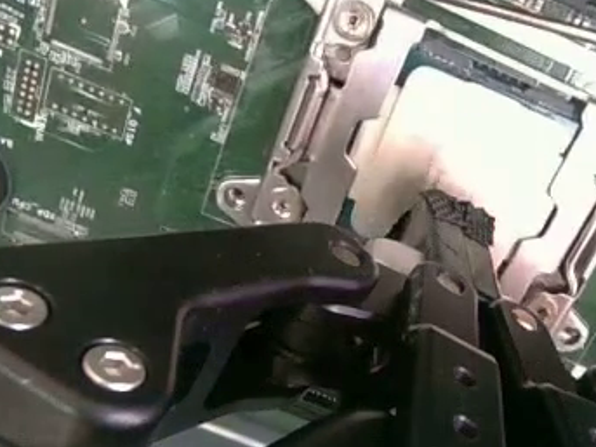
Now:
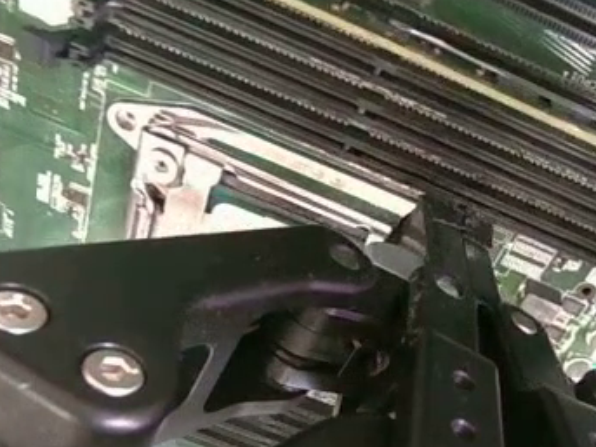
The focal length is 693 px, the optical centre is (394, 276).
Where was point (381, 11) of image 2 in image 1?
out of view
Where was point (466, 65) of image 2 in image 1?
out of view
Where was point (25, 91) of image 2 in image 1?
out of view
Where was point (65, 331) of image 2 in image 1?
on the gripper
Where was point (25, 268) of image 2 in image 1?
on the gripper
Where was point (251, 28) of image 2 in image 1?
out of view
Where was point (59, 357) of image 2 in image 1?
on the gripper
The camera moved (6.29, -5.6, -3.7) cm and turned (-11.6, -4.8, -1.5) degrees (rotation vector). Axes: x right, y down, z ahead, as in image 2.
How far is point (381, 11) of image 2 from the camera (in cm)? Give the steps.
Match in image 1: out of view, so can't triangulate
Estimated depth ≈ 14.5 cm
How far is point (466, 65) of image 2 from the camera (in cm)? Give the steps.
Match in image 1: out of view, so can't triangulate
Estimated depth ≈ 14.4 cm
